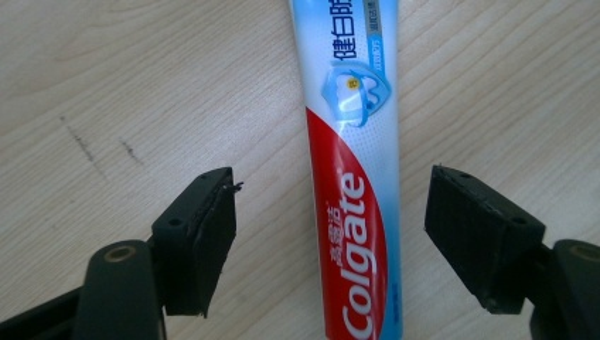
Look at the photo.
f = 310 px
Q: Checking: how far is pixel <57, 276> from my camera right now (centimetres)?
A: 17.6 centimetres
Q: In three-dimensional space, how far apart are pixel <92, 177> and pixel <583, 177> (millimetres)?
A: 262 millimetres
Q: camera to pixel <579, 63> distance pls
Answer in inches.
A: 6.0 inches
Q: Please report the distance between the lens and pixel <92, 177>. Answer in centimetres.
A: 17.0 centimetres
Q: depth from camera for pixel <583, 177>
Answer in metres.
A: 0.157 metres
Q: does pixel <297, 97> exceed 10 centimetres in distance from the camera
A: yes
